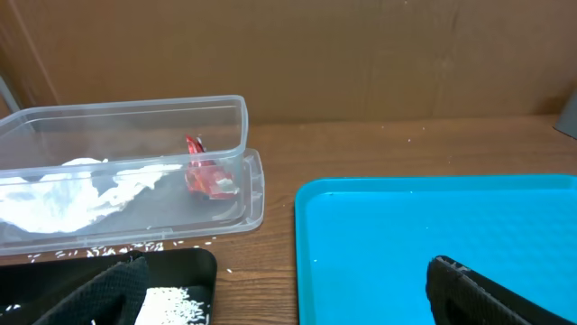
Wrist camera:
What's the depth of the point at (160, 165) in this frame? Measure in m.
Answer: 0.283 m
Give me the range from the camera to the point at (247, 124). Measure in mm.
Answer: 343 mm
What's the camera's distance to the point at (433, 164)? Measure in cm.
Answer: 46.3 cm
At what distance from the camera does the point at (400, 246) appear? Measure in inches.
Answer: 12.4 in
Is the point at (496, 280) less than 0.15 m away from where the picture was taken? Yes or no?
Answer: no
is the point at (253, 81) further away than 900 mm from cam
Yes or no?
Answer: no
